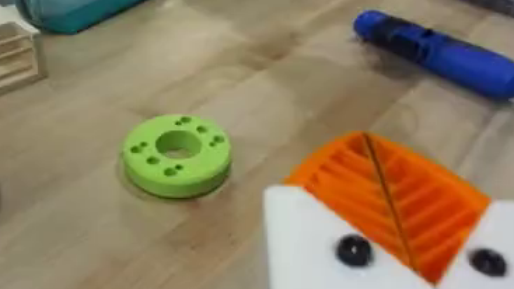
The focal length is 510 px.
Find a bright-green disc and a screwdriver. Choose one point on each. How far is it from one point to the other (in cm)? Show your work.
Bright-green disc: pixel (178, 150), depth ≈ 43.9 cm
Screwdriver: pixel (476, 68), depth ≈ 54.1 cm
Difference across the image ≈ 31.5 cm
Depth difference = 54.1 − 43.9 = 10.2 cm
Distance = √(difference across the image² + depth difference²) = √(31.5² + 10.2²) = 33.1 cm
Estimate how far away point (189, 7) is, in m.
0.677
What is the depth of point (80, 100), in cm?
49.0
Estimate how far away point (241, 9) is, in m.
0.687
